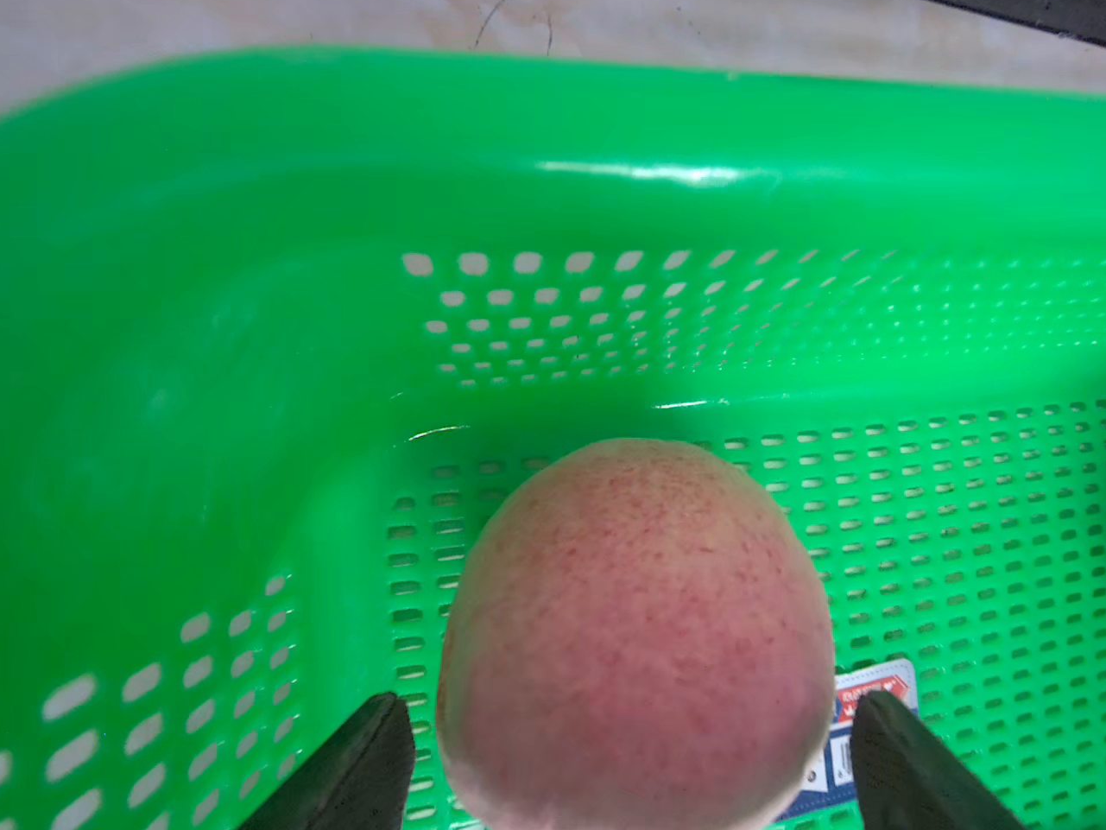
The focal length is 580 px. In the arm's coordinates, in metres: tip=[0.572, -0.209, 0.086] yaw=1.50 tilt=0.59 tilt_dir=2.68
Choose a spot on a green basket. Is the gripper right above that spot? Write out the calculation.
Green basket: at (551, 273)
Where the gripper would land: (568, 623)
Offset right in the image ≈ -0.013 m
Offset up in the image ≈ 0.068 m
Image right, in the arm's axes = (cos(yaw), sin(yaw)) = (cos(1.50), sin(1.50)) = (0.071, 0.997)
Image up, in the arm's axes = (-sin(yaw), cos(yaw)) = (-0.997, 0.071)
Move = offset right × image right + offset up × image up = -0.013 × (0.071, 0.997) + 0.068 × (-0.997, 0.071) = (-0.069, -0.008) m
New position = tip + move = (0.572, -0.209) + (-0.069, -0.008) = (0.503, -0.217) m
Distance to move = √((-0.069)² + (-0.008)²) = 0.069 m
Lined up (within 0.02 m)? 0.069 ≥ 0.02, so no
